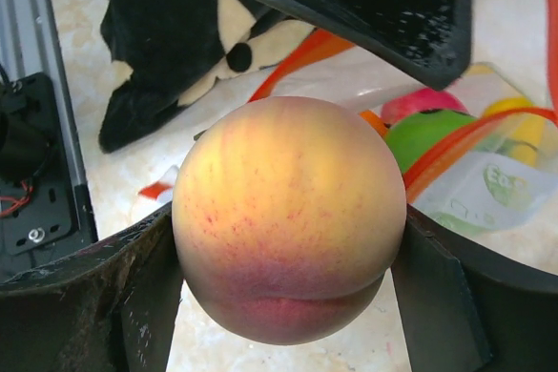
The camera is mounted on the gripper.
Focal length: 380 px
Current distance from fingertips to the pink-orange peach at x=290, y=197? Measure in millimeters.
57 mm
